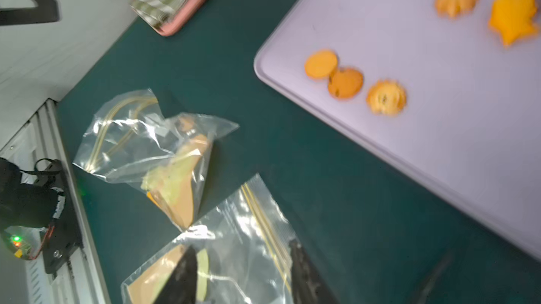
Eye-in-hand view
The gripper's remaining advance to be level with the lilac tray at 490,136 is 15.3 centimeters.
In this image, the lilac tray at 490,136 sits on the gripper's right.
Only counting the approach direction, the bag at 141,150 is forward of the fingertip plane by 25.6 centimeters.
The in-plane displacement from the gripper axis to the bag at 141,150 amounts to 15.0 centimeters left and 12.0 centimeters down.
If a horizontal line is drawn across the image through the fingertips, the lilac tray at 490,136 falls above it.
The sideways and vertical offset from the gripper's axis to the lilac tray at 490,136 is 23.9 centimeters right and 3.7 centimeters down.
